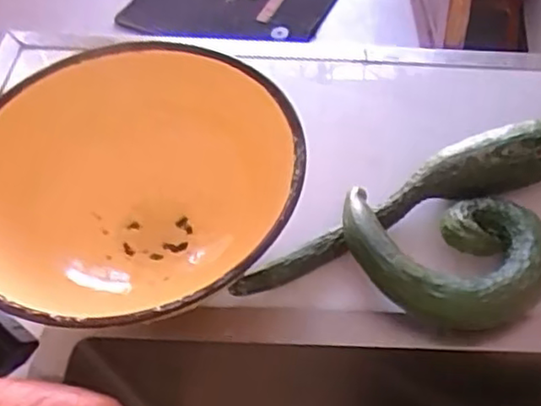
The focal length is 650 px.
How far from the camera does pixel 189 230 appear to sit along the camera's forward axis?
0.41 metres

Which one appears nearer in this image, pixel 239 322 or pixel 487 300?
pixel 487 300

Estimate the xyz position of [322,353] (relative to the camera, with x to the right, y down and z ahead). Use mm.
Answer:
(30, 86, 370)

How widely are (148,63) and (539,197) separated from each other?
0.841 ft

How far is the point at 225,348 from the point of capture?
376 millimetres

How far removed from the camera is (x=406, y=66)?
0.51m

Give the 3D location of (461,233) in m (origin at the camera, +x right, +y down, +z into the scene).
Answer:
(0.109, 0.017, 0.361)

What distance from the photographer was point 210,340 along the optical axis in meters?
0.37

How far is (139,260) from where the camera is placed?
40.0cm

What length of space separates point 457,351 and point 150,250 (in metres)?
0.19

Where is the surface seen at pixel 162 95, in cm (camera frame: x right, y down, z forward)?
(-6.1, -6.2, 40.3)

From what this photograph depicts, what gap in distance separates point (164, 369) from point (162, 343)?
3.4cm

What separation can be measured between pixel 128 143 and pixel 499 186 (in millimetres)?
228

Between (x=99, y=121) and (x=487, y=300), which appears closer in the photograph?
(x=487, y=300)

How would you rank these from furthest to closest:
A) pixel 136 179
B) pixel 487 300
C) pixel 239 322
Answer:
pixel 136 179
pixel 239 322
pixel 487 300

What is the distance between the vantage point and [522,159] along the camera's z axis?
1.277ft

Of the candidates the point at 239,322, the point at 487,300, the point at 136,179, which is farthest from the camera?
the point at 136,179

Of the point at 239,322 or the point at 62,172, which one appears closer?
the point at 239,322

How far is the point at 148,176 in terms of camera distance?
41.9 centimetres

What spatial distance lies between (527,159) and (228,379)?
23.1 cm

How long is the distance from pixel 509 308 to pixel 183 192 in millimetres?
207

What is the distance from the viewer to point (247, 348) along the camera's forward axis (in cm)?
37.4

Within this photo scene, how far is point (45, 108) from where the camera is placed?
41.3 centimetres
